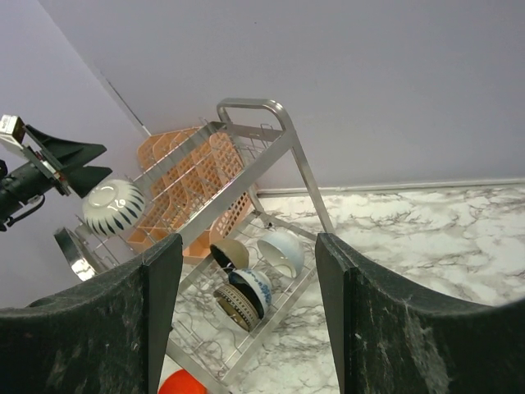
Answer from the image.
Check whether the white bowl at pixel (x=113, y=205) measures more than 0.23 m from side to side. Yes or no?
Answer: no
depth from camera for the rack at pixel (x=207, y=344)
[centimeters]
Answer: The rack at pixel (x=207, y=344) has a depth from the camera of 74.2 cm.
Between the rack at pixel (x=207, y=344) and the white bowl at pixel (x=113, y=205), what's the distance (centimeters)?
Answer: The actual distance between the rack at pixel (x=207, y=344) and the white bowl at pixel (x=113, y=205) is close to 39.6 cm.
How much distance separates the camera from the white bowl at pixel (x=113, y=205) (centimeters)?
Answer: Looking through the camera, the white bowl at pixel (x=113, y=205) is about 55.5 cm away.
